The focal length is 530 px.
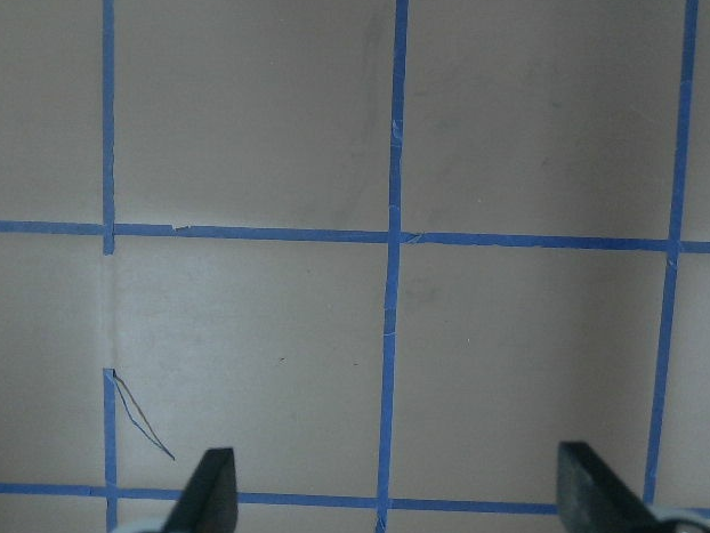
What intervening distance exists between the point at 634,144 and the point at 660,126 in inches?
1.03

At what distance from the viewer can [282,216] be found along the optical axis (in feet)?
1.49

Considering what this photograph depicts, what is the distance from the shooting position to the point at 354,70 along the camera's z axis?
44.1cm

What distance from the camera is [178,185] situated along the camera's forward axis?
17.83 inches

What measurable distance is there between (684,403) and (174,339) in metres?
0.45

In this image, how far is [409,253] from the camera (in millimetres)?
457

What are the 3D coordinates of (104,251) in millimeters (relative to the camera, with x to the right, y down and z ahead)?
(-217, -13, 460)

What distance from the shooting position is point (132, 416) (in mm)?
475

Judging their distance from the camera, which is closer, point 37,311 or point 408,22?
point 408,22

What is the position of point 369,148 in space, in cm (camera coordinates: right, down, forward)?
(1.2, -9.9, 44.8)

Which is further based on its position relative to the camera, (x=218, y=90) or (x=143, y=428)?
(x=143, y=428)

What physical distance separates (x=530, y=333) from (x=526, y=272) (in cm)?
5.4

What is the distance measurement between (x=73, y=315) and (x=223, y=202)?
0.17 metres

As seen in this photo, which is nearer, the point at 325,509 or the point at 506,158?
the point at 506,158

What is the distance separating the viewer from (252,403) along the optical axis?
472 millimetres

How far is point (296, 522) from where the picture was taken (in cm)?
48.4

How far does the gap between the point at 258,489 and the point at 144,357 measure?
6.16 inches

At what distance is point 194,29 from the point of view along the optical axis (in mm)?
439

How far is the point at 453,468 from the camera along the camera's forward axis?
47.6cm

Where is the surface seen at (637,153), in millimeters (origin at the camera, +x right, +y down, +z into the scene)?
(237, -95, 445)

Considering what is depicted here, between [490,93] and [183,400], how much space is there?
37.5cm
